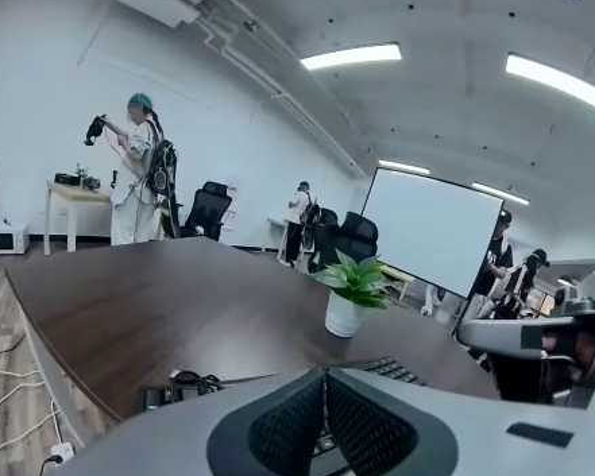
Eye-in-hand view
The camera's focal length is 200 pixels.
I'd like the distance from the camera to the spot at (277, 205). 4.28 metres
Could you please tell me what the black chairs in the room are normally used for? Sitting on
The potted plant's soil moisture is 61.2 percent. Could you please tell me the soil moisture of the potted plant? The potted plant's soil moisture is 61.2 percent.
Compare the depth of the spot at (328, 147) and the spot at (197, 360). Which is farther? The spot at (328, 147)
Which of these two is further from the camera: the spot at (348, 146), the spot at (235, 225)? The spot at (348, 146)
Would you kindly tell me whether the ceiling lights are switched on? Yes, they are on.
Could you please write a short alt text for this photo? Wide-angle view of an office with people and a desk
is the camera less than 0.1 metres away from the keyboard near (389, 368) No
